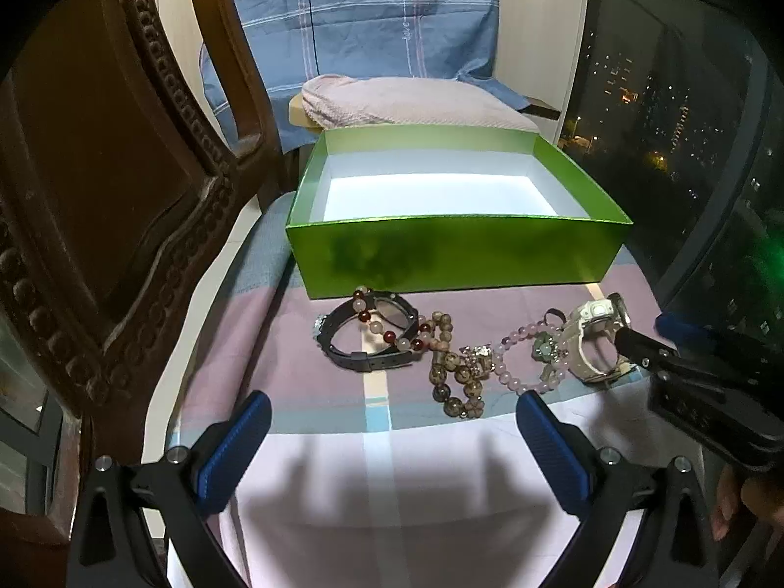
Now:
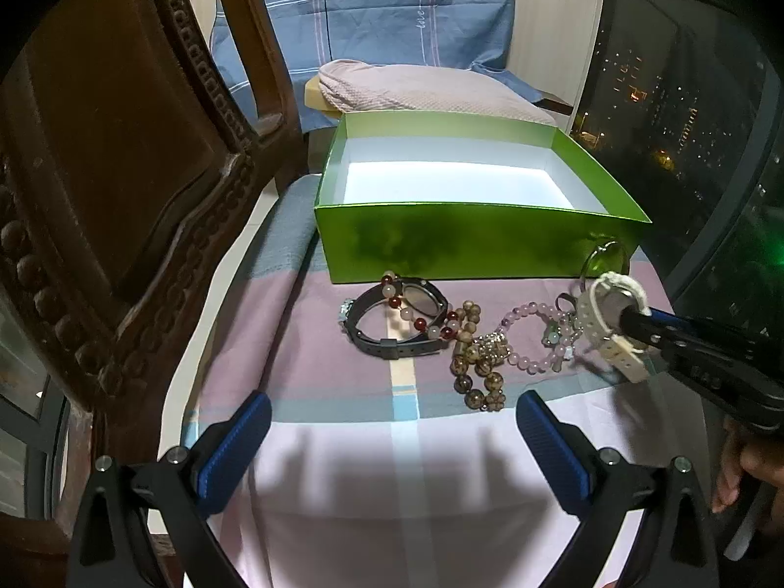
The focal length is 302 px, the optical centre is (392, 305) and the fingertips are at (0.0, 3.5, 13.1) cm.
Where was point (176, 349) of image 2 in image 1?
[158, 363]
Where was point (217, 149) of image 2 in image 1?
[195, 174]
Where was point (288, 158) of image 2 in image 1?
[270, 175]
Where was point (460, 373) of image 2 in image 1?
[438, 382]
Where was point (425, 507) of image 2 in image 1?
[399, 515]
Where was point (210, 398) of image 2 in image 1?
[191, 409]
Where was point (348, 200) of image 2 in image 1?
[326, 217]
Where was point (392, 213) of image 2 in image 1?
[365, 229]
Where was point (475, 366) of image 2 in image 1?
[454, 373]
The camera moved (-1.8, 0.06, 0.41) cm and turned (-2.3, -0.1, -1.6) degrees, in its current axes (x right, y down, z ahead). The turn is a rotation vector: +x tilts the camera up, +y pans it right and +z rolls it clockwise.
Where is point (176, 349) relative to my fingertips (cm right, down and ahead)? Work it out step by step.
In image 1: (158, 363)
Lens distortion: too large to triangulate
Estimated depth ≈ 11.8 cm
Right of the camera ≈ -10.5 cm
Down from the camera ≈ 2.1 cm
From the fingertips = (right, down, depth) - fingertips = (-10.5, 2.1, 11.8) - (0.0, 3.5, 13.1) = (-10.5, -1.4, -1.3) cm
Between the fingers? no
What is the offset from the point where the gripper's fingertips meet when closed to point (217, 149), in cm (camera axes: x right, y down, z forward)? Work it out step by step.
In image 1: (195, 174)
Lens distortion: too large to triangulate
Estimated depth ≈ 15.1 cm
Right of the camera ≈ -11.2 cm
Down from the camera ≈ -10.0 cm
From the fingertips = (right, down, depth) - fingertips = (-11.2, -10.0, 15.1) - (0.0, 3.5, 13.1) = (-11.2, -13.5, 2.0) cm
Between the fingers? no
